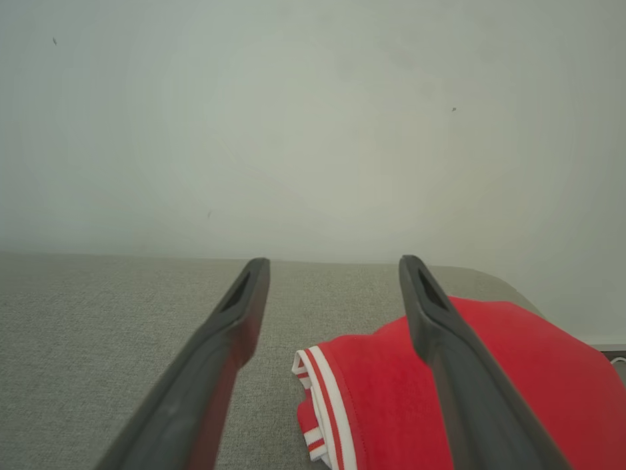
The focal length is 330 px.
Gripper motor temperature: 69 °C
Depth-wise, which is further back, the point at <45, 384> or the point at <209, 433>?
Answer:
point at <45, 384>
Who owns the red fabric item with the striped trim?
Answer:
I can't tell from the photo who owns it.
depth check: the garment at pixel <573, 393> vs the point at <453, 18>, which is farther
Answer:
point at <453, 18>
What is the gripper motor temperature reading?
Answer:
The gripper motor temperature reads 69 °C.
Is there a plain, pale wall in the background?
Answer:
Yes, a plain, pale wall fills the background.
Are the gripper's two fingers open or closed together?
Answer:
Open, with a gap between them
